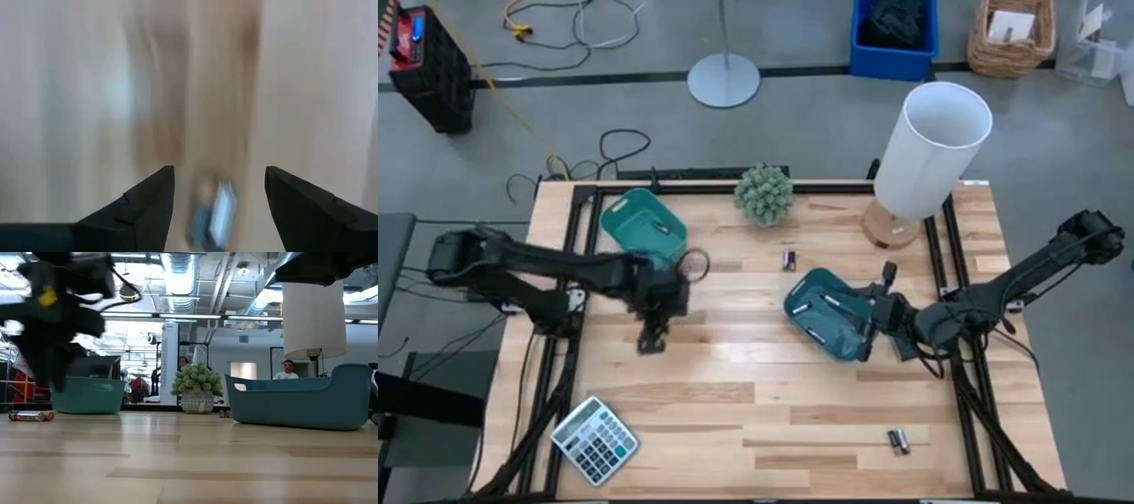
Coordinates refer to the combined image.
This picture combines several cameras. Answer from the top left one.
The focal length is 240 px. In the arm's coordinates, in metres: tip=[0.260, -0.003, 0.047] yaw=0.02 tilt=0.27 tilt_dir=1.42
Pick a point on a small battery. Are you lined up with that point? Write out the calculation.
Small battery: pixel (210, 214)
Spot straight below the gripper: (211, 157)
Error right in the picture: about -0.001 m
Error up in the picture: about -0.039 m
Picture right, in the arm's axes = (cos(yaw), sin(yaw)) = (cos(0.02), sin(0.02)) = (1.000, 0.020)
Picture up, in the arm's axes = (-sin(yaw), cos(yaw)) = (-0.020, 1.000)
Move = error right * picture right + error up * picture up = -0.001 * (1.000, 0.020) + (-0.039) * (-0.020, 1.000) = (0.000, -0.039) m
New position = tip + move = (0.260, -0.003) + (0.000, -0.039) = (0.260, -0.042) m
Distance to move = sqrt(0.000^2 + (-0.039)^2) = 0.039 m
Lined up (within 0.02 m)? 0.039 >= 0.02, so no
